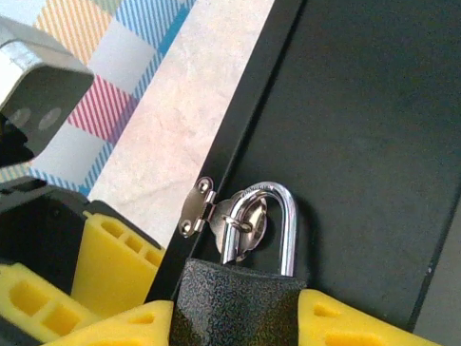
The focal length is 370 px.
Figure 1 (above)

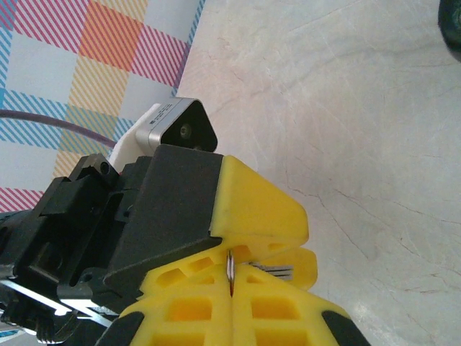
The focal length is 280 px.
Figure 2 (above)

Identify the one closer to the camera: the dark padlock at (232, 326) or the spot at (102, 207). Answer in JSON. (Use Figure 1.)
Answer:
{"value": "dark padlock at (232, 326)"}
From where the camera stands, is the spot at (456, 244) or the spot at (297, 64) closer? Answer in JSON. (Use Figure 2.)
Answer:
{"value": "spot at (456, 244)"}
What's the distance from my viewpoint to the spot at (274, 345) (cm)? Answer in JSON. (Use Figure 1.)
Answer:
{"value_cm": 8.6}
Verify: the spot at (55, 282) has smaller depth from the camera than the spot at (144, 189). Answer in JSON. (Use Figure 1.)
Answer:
{"value": true}
